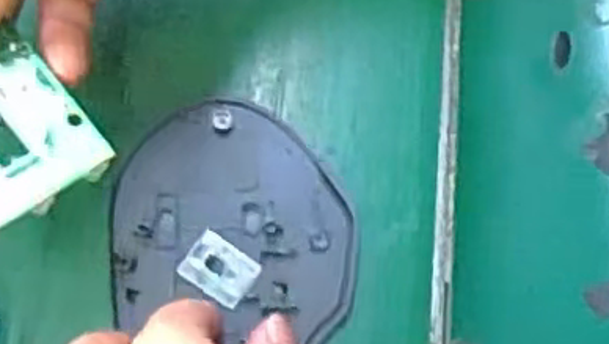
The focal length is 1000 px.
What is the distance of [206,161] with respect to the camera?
31.1 cm

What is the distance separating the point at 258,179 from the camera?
30.8cm

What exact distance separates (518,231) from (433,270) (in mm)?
28

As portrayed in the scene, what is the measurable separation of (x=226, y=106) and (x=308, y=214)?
0.145 ft

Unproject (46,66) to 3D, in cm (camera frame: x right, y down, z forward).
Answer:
(-6.9, -2.8, 27.1)

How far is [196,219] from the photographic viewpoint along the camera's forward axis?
0.30 metres

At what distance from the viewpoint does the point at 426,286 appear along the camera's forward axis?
0.30 m

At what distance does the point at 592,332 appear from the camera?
287 mm

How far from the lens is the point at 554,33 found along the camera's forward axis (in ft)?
1.07

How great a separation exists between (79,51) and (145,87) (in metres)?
0.04

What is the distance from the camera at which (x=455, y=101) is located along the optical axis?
0.33 m

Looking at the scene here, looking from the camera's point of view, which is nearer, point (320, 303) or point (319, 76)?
point (320, 303)

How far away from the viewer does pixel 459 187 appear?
0.32 meters

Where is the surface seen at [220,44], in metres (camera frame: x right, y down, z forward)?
(-0.028, -0.042, 0.336)

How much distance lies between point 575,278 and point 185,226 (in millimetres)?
118

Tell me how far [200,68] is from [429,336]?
115 millimetres

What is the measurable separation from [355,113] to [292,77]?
0.02 meters

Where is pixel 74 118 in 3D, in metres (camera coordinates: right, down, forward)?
(-0.061, -0.014, 0.266)

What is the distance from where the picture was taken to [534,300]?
29.3 cm
